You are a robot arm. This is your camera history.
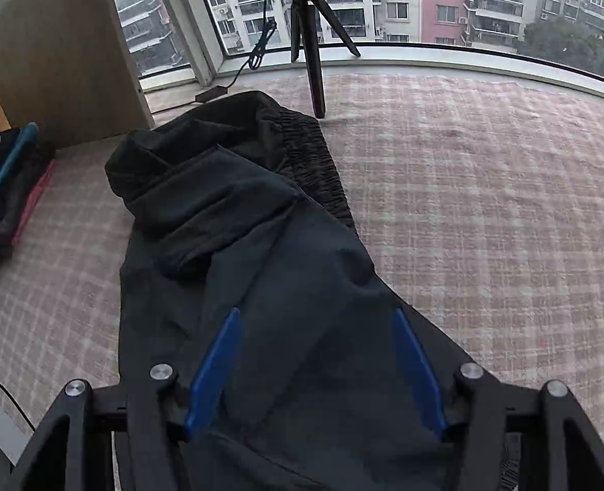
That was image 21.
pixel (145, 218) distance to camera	309 millimeters
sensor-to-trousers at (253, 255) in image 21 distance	256 millimeters
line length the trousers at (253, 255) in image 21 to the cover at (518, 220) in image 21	268 millimeters
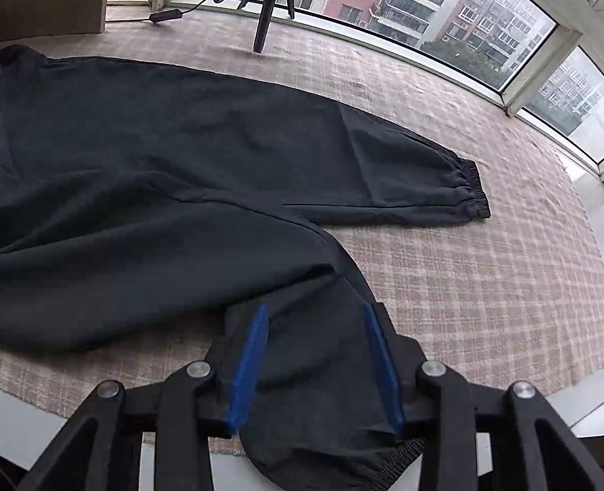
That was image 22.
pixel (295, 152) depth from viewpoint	377 millimeters
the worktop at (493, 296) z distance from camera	381 millimeters
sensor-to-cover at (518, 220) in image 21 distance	273 millimeters
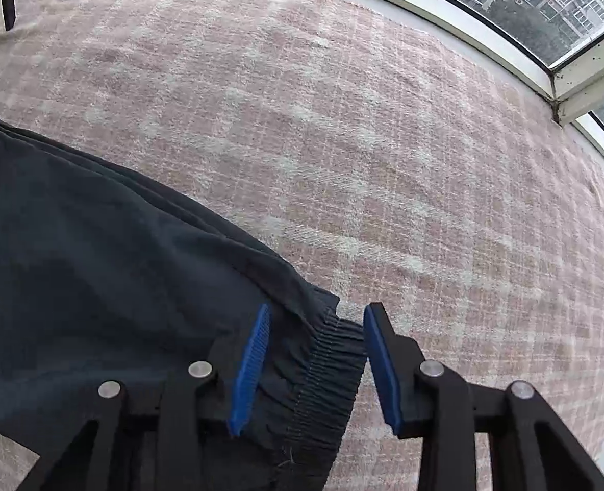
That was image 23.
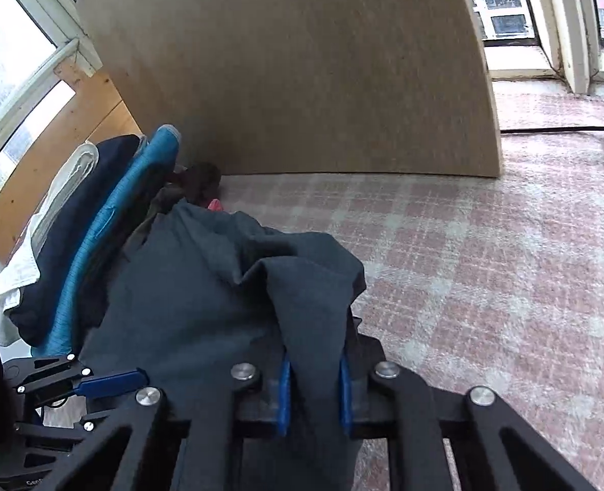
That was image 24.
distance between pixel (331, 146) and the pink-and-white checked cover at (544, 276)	187 millimeters
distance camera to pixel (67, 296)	242 millimeters
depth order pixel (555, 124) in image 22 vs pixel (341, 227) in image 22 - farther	Pixel (555, 124) in image 22
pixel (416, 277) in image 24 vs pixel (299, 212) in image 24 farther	Pixel (299, 212) in image 24
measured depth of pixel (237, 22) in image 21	477 millimeters
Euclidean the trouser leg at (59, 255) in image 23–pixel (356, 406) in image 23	192 millimeters
